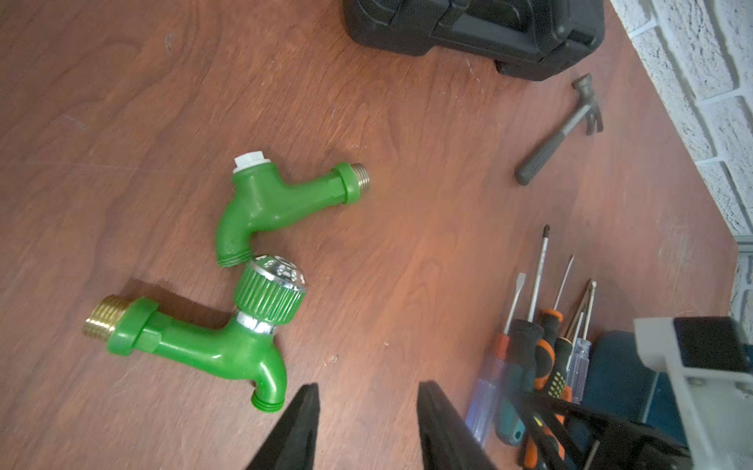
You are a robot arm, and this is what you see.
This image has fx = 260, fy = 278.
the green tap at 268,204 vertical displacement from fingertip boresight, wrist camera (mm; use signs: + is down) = -33
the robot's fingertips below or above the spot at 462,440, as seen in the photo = above
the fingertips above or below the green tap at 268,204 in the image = below
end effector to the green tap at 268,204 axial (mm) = 88
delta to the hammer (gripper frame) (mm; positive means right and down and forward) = (274, -71, 301)
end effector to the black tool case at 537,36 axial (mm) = 212
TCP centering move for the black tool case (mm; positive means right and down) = (142, -130)
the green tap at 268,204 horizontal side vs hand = left
